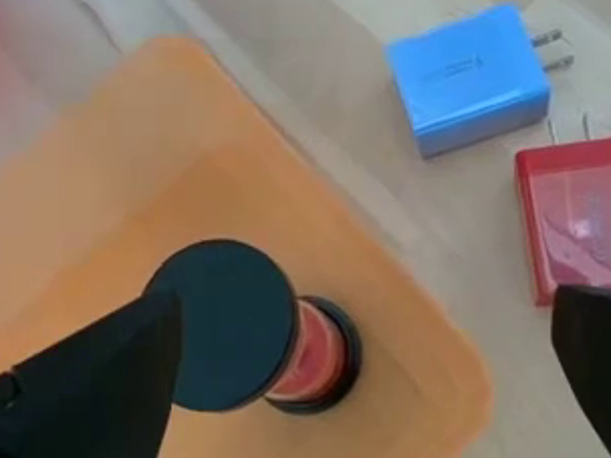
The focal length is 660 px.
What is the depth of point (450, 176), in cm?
27.8
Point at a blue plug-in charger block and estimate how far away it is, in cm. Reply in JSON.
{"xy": [470, 77], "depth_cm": 26.0}
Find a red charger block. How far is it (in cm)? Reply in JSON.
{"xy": [595, 235], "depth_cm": 23.0}
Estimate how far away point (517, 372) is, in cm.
24.6
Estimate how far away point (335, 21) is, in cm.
31.8
